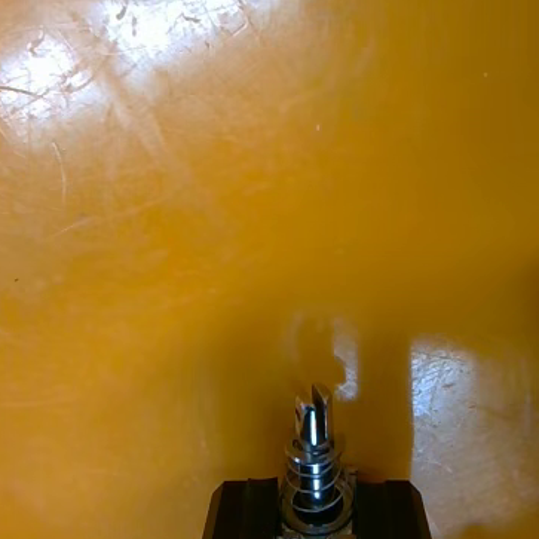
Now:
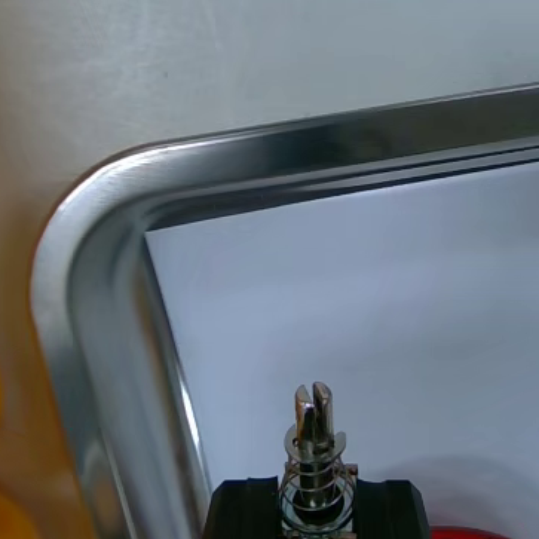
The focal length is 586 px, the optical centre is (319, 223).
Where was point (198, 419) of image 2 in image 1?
out of view
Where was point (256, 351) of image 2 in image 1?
out of view
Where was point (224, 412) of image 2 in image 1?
out of view
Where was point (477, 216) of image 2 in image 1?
out of view
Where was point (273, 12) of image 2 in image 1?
out of view
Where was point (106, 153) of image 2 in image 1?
out of view
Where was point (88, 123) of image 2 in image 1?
out of view
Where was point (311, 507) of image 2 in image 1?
moved
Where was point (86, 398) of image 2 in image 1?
out of view
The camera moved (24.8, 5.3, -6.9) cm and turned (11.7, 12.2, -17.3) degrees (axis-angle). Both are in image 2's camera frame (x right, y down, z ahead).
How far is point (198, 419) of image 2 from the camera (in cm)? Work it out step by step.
Same point in image 1: out of view, so can't triangulate
Depth ≈ 17.8 cm
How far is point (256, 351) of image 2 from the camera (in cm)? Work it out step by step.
Same point in image 1: out of view, so can't triangulate
Depth ≈ 17.5 cm
